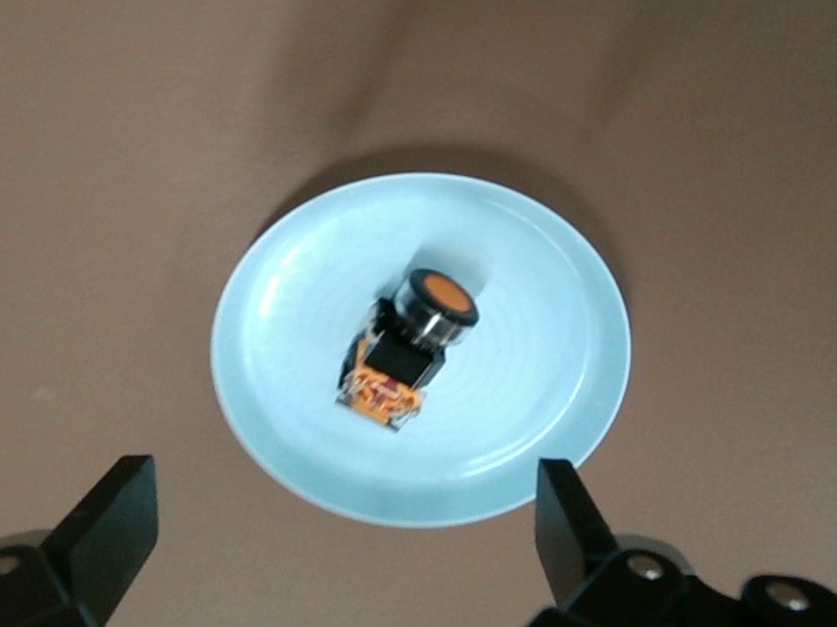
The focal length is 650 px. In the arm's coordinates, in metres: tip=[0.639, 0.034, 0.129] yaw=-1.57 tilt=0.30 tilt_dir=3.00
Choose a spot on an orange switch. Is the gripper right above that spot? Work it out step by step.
Orange switch: pixel (410, 351)
Where the gripper would land: (376, 280)
Gap right in the image ≈ 0.015 m
Gap up in the image ≈ -0.021 m
Image right, in the arm's axes = (cos(yaw), sin(yaw)) = (cos(-1.57), sin(-1.57)) = (0.001, -1.000)
Image up, in the arm's axes = (-sin(yaw), cos(yaw)) = (1.000, 0.001)
Move = gap right × image right + gap up × image up = 0.015 × (0.001, -1.000) + (-0.021) × (1.000, 0.001) = (-0.021, -0.015) m
Goal = tip + move = (0.639, 0.034) + (-0.021, -0.015) = (0.618, 0.019) m
Length of the move = √((-0.021)² + (-0.015)²) = 0.026 m
Lined up (within 0.02 m)? 0.026 ≥ 0.02, so no
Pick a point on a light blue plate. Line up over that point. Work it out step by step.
Light blue plate: pixel (549, 393)
Where the gripper would land: (376, 280)
Gap right in the image ≈ 0.081 m
Gap up in the image ≈ -0.061 m
Image right, in the arm's axes = (cos(yaw), sin(yaw)) = (cos(-1.57), sin(-1.57)) = (0.001, -1.000)
Image up, in the arm's axes = (-sin(yaw), cos(yaw)) = (1.000, 0.001)
Move = gap right × image right + gap up × image up = 0.081 × (0.001, -1.000) + (-0.061) × (1.000, 0.001) = (-0.061, -0.081) m
Goal = tip + move = (0.639, 0.034) + (-0.061, -0.081) = (0.578, -0.047) m
Length of the move = √((-0.061)² + (-0.081)²) = 0.101 m
Already lined up (within 0.02 m)? 0.101 ≥ 0.02, so no
